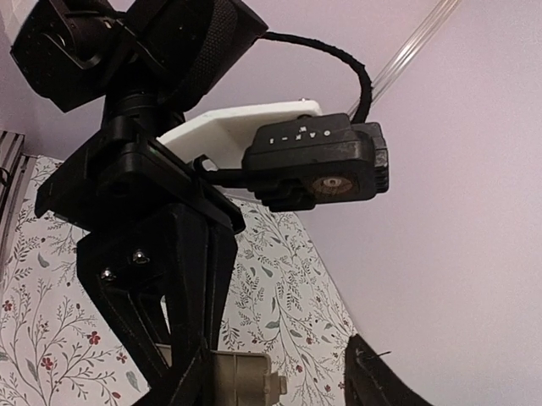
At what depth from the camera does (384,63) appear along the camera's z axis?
662mm

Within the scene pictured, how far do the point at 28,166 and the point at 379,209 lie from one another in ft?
2.534

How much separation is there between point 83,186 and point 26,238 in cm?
38.8

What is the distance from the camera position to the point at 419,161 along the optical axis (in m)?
0.611

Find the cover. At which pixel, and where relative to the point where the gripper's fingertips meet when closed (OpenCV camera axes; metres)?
[241, 377], offset (-0.012, 0.007, -0.009)

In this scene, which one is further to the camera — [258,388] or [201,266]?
[201,266]

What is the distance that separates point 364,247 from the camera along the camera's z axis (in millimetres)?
683

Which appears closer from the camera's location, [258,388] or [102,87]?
[258,388]

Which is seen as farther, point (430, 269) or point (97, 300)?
point (430, 269)

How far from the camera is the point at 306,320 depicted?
22.49 inches

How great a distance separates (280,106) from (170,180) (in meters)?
0.049

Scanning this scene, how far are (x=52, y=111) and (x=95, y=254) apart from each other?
1.704ft

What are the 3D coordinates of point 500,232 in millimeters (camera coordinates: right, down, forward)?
(453, 62, 449)

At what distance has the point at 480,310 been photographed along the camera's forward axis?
0.446 metres

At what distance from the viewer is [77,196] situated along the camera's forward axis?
93 millimetres

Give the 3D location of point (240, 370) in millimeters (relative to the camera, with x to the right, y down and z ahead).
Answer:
(-11, 57, 86)

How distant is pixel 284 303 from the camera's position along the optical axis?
0.574 m

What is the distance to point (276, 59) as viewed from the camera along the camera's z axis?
1.833 ft
